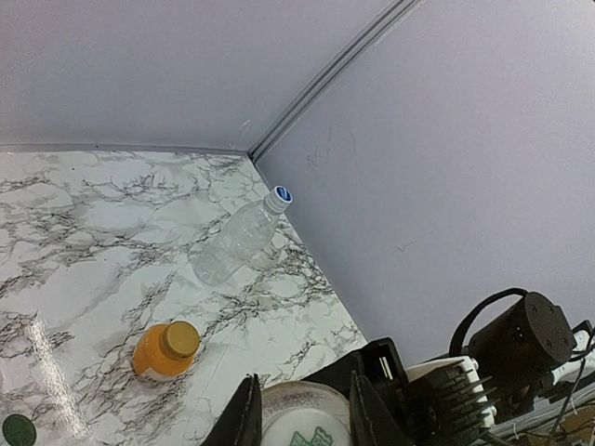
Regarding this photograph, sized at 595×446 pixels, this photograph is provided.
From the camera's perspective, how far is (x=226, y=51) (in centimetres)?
51.3

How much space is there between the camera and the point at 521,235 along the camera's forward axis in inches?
21.53

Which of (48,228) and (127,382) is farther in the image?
(48,228)

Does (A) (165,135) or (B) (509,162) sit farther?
(A) (165,135)

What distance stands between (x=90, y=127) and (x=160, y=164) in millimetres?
166

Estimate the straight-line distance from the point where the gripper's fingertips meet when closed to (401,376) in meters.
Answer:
0.103

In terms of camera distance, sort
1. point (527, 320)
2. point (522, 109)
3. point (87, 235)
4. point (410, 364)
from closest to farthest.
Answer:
point (527, 320) → point (87, 235) → point (522, 109) → point (410, 364)

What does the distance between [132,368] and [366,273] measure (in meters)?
0.566

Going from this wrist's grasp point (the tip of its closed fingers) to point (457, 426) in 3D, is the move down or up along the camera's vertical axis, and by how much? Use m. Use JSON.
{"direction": "down", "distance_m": 0.028}

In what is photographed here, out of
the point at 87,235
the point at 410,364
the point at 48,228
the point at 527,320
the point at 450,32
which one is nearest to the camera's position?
the point at 527,320

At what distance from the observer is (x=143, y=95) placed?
1.598ft

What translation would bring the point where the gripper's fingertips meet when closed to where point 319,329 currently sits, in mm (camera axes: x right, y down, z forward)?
(32, 153, 531)

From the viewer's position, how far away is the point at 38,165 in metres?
0.379

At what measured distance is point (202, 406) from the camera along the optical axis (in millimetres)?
368

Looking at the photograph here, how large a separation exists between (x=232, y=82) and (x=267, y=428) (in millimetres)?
652

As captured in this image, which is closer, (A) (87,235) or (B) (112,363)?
(B) (112,363)

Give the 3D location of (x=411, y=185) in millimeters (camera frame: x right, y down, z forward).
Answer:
(243, -99, 673)

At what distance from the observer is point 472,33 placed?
1.765ft

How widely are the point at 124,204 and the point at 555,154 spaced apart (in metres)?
0.823

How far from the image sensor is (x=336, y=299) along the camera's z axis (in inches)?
28.44

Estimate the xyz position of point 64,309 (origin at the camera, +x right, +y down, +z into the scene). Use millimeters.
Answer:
(-304, 103, 312)

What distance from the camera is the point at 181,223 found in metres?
0.542

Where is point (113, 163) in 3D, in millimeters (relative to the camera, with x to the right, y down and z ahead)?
(-349, -120, 499)

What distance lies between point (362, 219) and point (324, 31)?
45.0 centimetres

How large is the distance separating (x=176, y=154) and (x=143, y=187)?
0.143 metres

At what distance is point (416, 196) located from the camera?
0.670 m

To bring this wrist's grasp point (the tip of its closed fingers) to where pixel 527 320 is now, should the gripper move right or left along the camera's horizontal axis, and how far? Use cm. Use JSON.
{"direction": "right", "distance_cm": 13.9}
